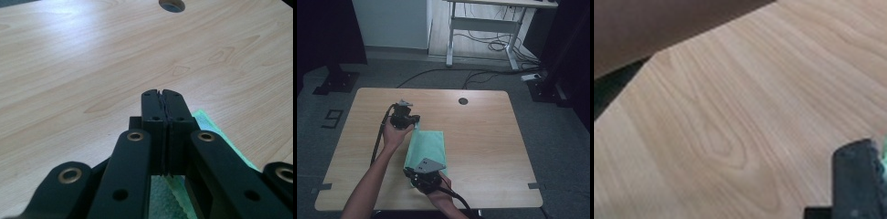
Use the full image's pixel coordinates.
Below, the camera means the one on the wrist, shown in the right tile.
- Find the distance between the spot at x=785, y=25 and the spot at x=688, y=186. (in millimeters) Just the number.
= 156
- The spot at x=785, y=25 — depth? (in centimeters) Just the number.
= 36.2
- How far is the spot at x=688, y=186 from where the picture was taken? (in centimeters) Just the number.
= 25.8
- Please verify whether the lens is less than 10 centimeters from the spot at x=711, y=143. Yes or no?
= no
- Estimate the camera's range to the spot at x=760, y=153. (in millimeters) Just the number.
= 266
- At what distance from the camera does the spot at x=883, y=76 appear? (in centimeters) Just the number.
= 29.2
